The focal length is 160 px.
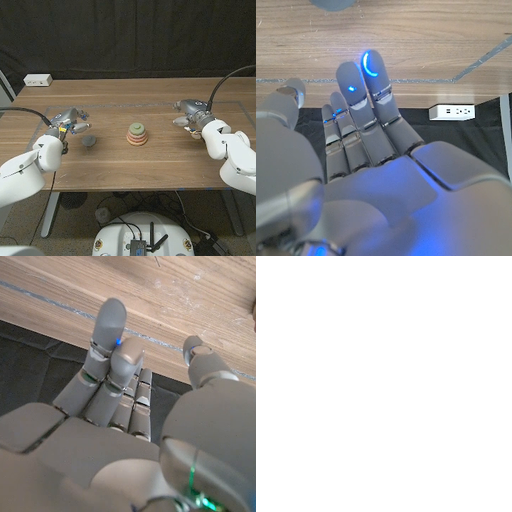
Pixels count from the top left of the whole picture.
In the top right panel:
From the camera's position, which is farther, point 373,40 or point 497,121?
point 497,121

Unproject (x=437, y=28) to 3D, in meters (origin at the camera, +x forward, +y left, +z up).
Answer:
(0.237, -0.071, 0.125)

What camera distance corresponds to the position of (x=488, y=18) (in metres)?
0.227

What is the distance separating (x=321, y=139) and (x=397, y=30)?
48.7 centimetres

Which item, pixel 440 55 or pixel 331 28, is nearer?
pixel 331 28

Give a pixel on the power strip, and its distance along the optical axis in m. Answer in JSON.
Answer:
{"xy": [451, 112], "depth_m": 0.630}

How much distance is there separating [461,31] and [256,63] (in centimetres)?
35.3

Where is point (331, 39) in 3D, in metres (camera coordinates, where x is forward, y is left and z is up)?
(0.233, 0.080, 0.123)

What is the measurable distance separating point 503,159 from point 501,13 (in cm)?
55.7

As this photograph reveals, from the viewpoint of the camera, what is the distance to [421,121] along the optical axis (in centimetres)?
67.6

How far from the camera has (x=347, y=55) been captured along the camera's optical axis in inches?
10.82

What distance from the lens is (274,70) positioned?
30.7 centimetres

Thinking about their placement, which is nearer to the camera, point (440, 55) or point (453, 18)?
point (453, 18)

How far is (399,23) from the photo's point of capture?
21.8 centimetres

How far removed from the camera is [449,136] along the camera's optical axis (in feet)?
2.237

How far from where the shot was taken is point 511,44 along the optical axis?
29.2 cm

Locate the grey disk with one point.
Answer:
(333, 3)

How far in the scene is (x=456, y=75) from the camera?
1.279ft

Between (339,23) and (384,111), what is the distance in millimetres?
157
